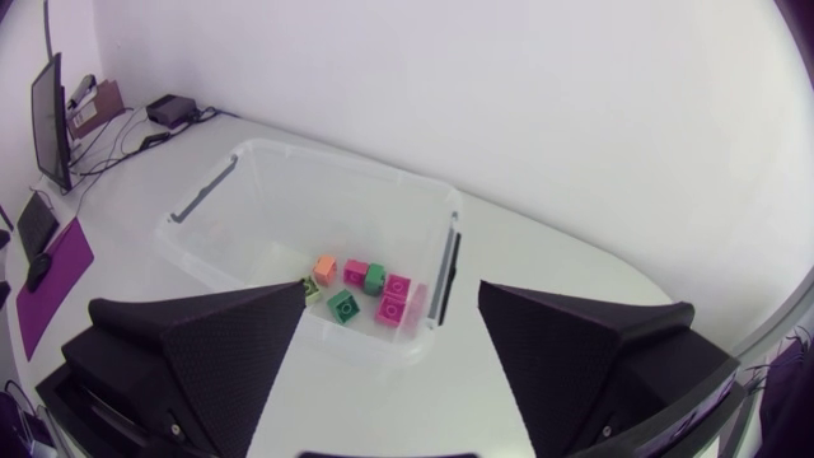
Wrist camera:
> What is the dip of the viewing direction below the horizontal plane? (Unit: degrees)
48
